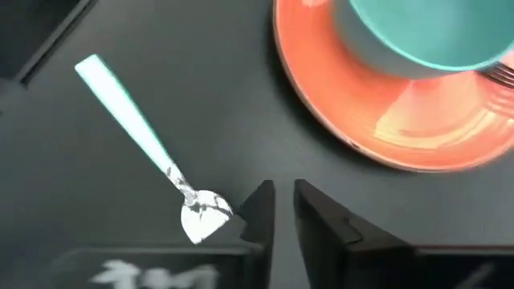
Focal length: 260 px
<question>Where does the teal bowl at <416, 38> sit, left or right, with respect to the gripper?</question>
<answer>Right</answer>
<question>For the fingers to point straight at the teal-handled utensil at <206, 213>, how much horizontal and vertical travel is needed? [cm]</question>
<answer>5.3 centimeters to the left; 6.9 centimeters down</answer>
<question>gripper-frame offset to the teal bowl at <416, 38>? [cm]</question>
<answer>12.8 centimeters to the right; 6.4 centimeters up; 14.8 centimeters forward</answer>
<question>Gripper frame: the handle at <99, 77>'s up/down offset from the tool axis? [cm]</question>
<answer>3.3 centimeters up</answer>
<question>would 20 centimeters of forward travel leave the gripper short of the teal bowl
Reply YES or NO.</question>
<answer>NO</answer>
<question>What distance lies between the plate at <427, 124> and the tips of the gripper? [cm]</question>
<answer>Roughly 18.3 centimeters</answer>
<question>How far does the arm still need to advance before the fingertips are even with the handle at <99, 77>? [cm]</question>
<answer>Roughly 12.7 centimeters</answer>
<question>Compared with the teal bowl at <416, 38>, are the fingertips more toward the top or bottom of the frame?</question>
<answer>Bottom</answer>
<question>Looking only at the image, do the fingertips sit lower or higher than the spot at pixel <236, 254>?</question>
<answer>Higher</answer>
